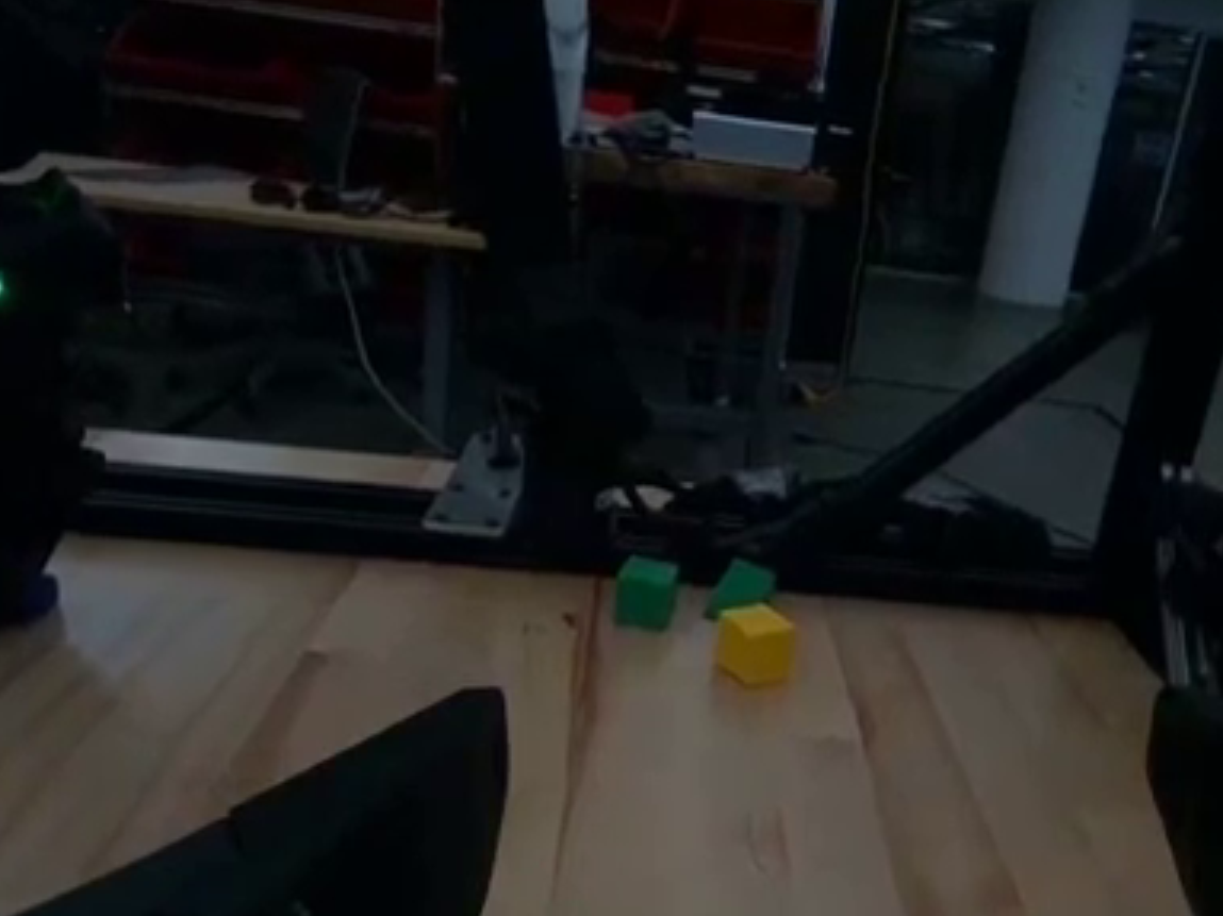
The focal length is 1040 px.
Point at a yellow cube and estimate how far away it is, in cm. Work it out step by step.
Location: (755, 636)
Opposite edges: (758, 604), (758, 684)
Apparent size = 684 - 604 = 80 px
True size: about 4.2 cm
Distance from the camera = focal length * true size / apparent size = 1040 * 4.2 / 80 = 54.6 cm
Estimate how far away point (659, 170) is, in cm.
236.7
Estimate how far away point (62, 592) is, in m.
0.545
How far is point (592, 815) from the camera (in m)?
0.432
